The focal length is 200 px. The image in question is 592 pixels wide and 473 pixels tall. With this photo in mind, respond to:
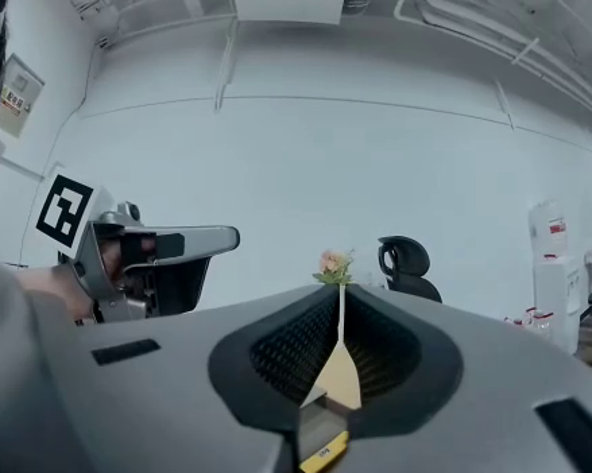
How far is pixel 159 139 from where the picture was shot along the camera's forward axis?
1.274m

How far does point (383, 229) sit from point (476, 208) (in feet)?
2.459

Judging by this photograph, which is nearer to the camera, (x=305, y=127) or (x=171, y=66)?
(x=305, y=127)

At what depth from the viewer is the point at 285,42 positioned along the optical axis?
1277 mm

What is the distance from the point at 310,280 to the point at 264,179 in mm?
635

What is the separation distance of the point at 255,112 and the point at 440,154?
4.419 ft

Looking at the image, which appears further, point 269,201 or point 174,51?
point 174,51

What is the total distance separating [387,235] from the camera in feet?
3.656

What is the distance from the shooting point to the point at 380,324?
3.25 inches

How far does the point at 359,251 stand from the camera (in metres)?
1.122

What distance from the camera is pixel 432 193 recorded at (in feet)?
3.612

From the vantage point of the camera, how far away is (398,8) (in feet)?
2.429

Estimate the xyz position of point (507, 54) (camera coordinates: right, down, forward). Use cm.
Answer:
(188.1, -158.2, 70.9)

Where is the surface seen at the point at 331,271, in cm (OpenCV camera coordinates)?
(11.7, 12.3, 70.6)

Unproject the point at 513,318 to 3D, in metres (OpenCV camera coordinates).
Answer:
(1.492, 0.727, 0.972)

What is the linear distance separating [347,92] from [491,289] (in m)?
1.771

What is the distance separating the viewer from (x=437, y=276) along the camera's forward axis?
3.505 feet

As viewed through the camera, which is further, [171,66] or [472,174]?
[171,66]

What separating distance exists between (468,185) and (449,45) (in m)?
1.749

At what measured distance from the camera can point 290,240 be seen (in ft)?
3.803

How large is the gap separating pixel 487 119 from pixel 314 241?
1.851 m
